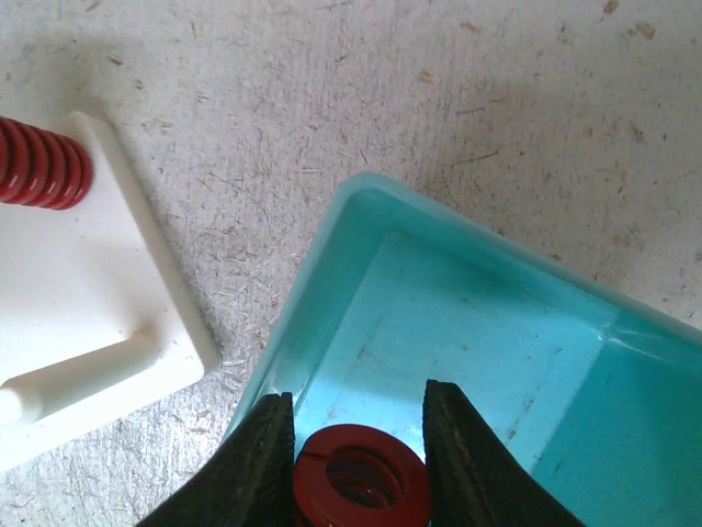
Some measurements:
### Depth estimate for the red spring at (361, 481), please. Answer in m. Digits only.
0.089

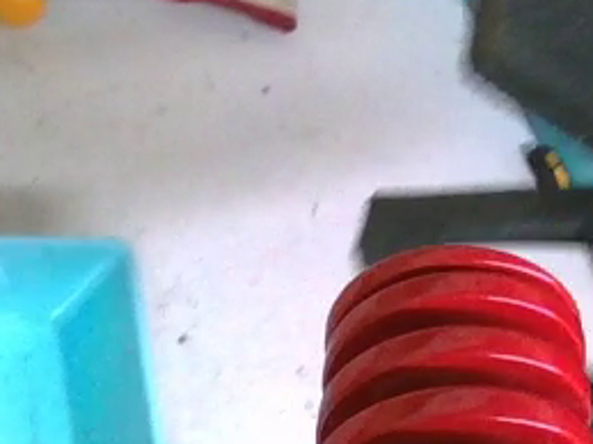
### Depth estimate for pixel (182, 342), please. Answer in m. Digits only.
0.397

